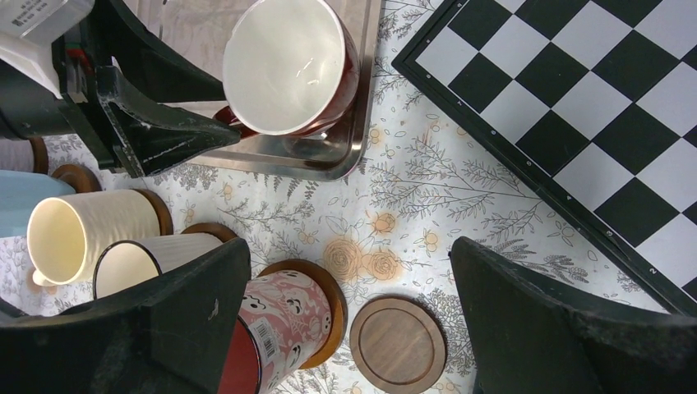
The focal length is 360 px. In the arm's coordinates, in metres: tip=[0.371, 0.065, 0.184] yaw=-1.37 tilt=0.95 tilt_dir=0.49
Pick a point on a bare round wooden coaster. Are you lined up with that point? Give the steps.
Bare round wooden coaster: pixel (398, 341)
Where the gripper would land if it went straight down: (426, 224)
Offset right in the image ≈ -0.024 m
Offset up in the image ≈ -0.104 m
Image right, in the arm's axes = (cos(yaw), sin(yaw)) = (cos(-1.37), sin(-1.37)) = (0.199, -0.980)
Image up, in the arm's axes = (-sin(yaw), cos(yaw)) = (0.980, 0.199)
Move = offset right × image right + offset up × image up = -0.024 × (0.199, -0.980) + (-0.104) × (0.980, 0.199) = (-0.107, 0.003) m
Target = tip + move = (0.371, 0.065) + (-0.107, 0.003) = (0.264, 0.068) m
Distance to move = √((-0.107)² + 0.003²) = 0.107 m
Lined up (within 0.02 m)? 0.107 ≥ 0.02, so no
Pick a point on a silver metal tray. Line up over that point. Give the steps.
Silver metal tray: pixel (192, 24)
Where the gripper would land if it went straight down: (426, 224)
Offset right in the image ≈ -0.266 m
Offset up in the image ≈ 0.231 m
Image right, in the arm's axes = (cos(yaw), sin(yaw)) = (cos(-1.37), sin(-1.37)) = (0.199, -0.980)
Image up, in the arm's axes = (-sin(yaw), cos(yaw)) = (0.980, 0.199)
Move = offset right × image right + offset up × image up = -0.266 × (0.199, -0.980) + 0.231 × (0.980, 0.199) = (0.173, 0.307) m
Target = tip + move = (0.371, 0.065) + (0.173, 0.307) = (0.544, 0.372) m
Distance to move = √(0.173² + 0.307²) = 0.352 m
Lined up to begin with (within 0.02 m)? 0.352 ≥ 0.02, so no
